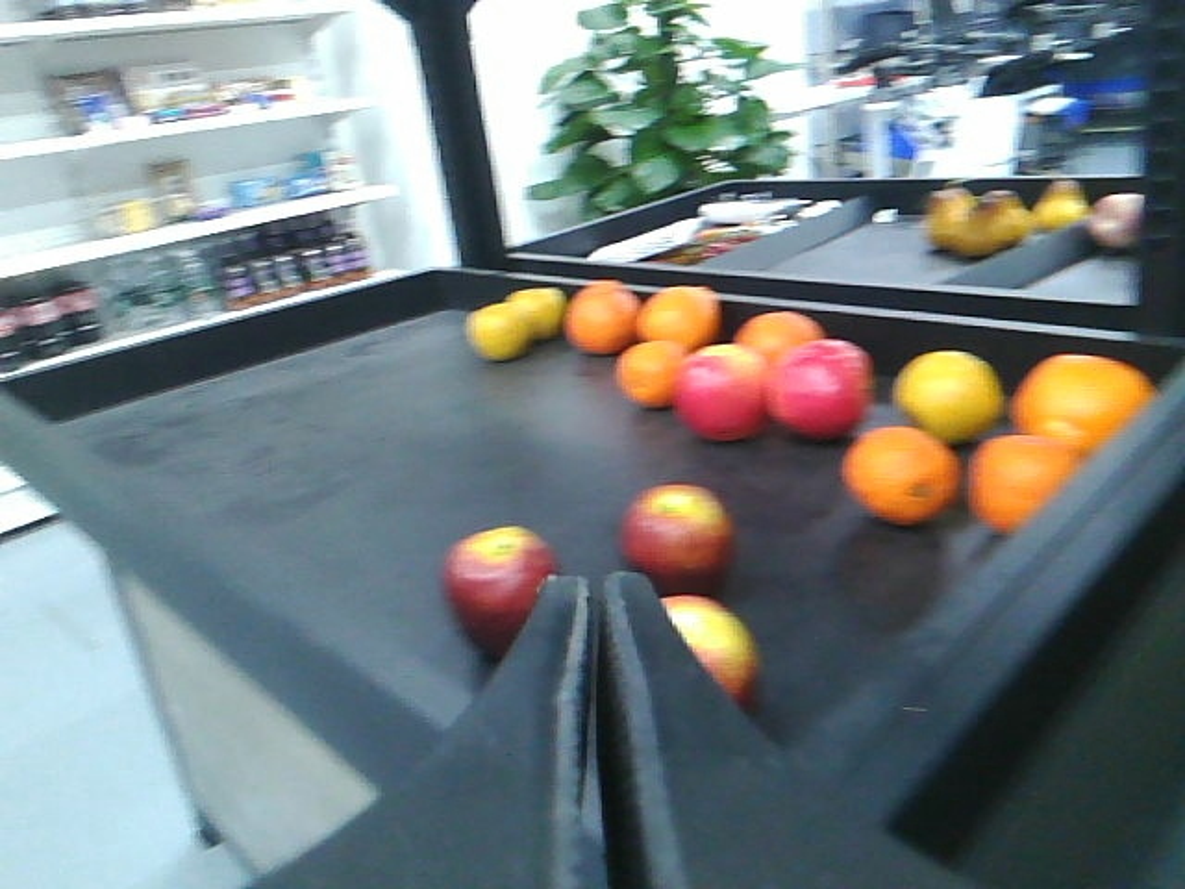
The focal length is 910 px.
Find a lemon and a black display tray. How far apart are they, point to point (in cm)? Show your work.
Lemon: at (948, 389), depth ≈ 79.4 cm
Black display tray: at (286, 463), depth ≈ 98.6 cm
Difference across the image ≈ 63.9 cm
Depth difference = 98.6 - 79.4 = 19.2 cm
Straight-line distance = sqrt(difference across the image^2 + depth difference^2) = sqrt(63.9^2 + 19.2^2) = 66.7 cm
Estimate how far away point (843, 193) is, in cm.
188.5
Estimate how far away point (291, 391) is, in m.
1.228
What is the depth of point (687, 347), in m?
1.113
